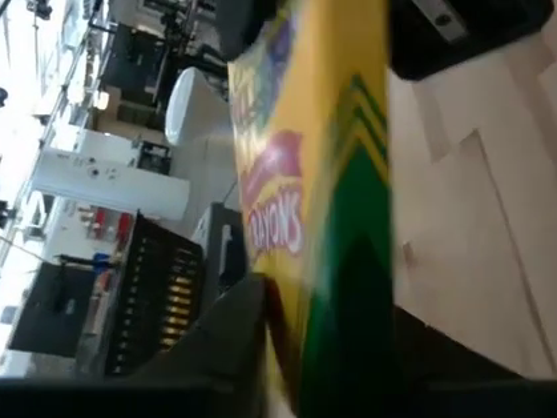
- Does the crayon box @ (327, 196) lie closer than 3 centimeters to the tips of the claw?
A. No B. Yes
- A. No
